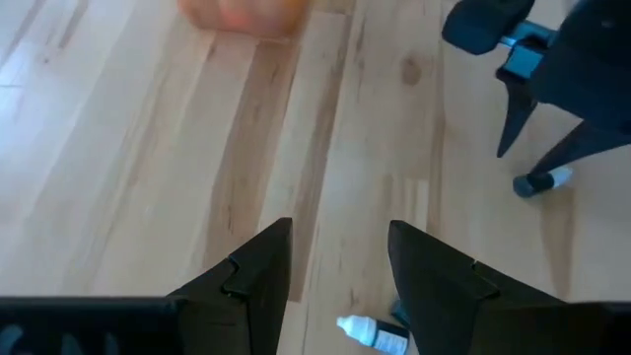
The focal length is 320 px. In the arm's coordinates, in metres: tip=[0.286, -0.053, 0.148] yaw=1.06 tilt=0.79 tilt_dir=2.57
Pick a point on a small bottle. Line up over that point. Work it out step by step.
Small bottle: pixel (376, 333)
Spot straight below the gripper: (320, 286)
Offset right in the picture ≈ 0.037 m
Offset up in the picture ≈ -0.033 m
Picture right, in the arm's axes = (cos(yaw), sin(yaw)) = (cos(1.06), sin(1.06)) = (0.489, 0.872)
Picture up, in the arm's axes = (-sin(yaw), cos(yaw)) = (-0.872, 0.489)
Move = offset right · picture right + offset up · picture up = 0.037 · (0.489, 0.872) + (-0.033) · (-0.872, 0.489) = (0.047, 0.016) m
New position = tip + move = (0.286, -0.053) + (0.047, 0.016) = (0.333, -0.037) m
Distance to move = √(0.047² + 0.016²) = 0.050 m
Lined up before the move (within 0.02 m)? 0.050 ≥ 0.02, so no
